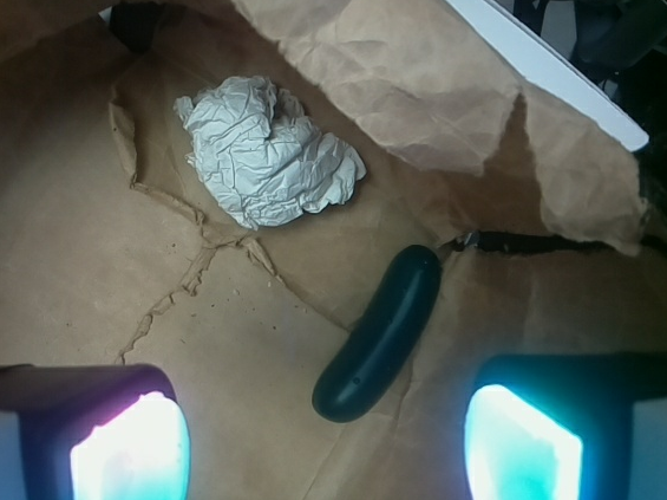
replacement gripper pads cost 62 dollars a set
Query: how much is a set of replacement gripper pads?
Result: A set costs 62 dollars.
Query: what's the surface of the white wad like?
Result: It's covered in wrinkles and creases.
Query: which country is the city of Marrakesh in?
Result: Morocco
Query: What's the z-distance of the plastic pickle at [379, 333] from the camera? No need to be exact.
Result: about 144 mm
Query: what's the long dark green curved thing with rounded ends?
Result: looks like a toy cucumber or pickle
Query: Could you tell me how far apart the plastic pickle at [379, 333] and the crumpled white paper wad at [263, 149] really are? No need to be exact.
Result: about 77 mm
Query: the depth at the crumpled white paper wad at [263, 149]? No need to be exact.
Result: about 120 mm
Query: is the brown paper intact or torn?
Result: It's torn, with ragged edges near the top right.
